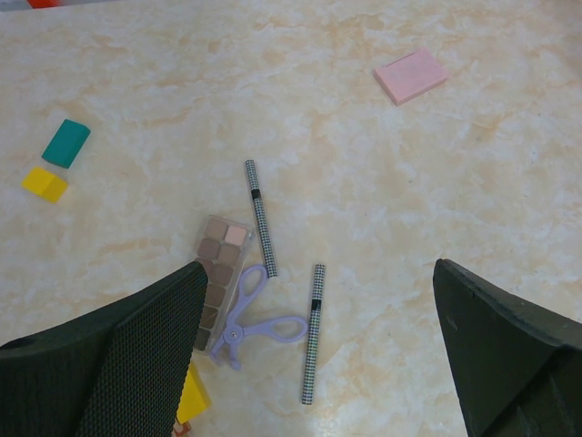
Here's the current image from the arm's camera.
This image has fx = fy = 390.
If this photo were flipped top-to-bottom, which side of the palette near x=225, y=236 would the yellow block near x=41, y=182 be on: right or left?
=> Left.
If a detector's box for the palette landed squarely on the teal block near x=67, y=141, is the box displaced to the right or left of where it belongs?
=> Left.
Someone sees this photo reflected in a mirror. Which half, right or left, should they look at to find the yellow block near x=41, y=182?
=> Right.
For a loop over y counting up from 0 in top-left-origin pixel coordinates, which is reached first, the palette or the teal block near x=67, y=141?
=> The teal block.
